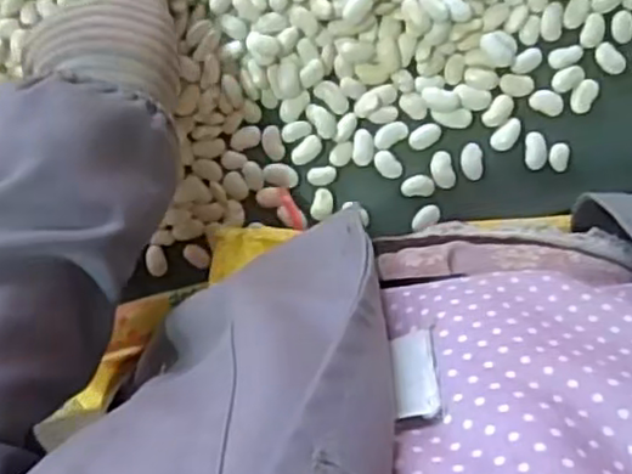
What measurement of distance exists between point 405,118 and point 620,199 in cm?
17.5

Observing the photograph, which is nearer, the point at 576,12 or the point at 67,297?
the point at 67,297

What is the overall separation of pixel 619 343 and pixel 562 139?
291 millimetres

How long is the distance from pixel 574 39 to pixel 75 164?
308 mm

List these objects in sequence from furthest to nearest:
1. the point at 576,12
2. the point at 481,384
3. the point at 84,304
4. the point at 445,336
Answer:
the point at 576,12, the point at 84,304, the point at 445,336, the point at 481,384

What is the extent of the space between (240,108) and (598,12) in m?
0.227

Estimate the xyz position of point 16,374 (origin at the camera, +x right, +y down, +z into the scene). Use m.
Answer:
(-0.128, 0.059, 0.340)

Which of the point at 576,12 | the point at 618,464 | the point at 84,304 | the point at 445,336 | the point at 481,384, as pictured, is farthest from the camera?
the point at 576,12

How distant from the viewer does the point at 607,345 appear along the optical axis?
0.227m

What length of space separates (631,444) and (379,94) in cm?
34.0

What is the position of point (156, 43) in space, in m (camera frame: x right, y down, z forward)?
(-0.088, -0.107, 0.440)

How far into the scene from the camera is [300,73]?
500mm

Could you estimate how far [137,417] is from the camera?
0.253 metres

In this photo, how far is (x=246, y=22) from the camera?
1.640 ft

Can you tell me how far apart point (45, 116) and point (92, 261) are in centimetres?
7.1

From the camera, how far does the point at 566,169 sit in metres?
0.498

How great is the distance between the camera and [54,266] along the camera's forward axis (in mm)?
361

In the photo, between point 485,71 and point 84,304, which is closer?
point 84,304

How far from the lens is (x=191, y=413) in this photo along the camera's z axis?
239 mm

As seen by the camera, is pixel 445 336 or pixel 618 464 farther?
pixel 445 336

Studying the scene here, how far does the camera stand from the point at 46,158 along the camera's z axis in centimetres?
36.4

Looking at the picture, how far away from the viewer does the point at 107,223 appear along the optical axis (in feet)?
1.218

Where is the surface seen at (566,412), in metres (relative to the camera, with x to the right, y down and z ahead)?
(0.061, 0.043, 0.196)
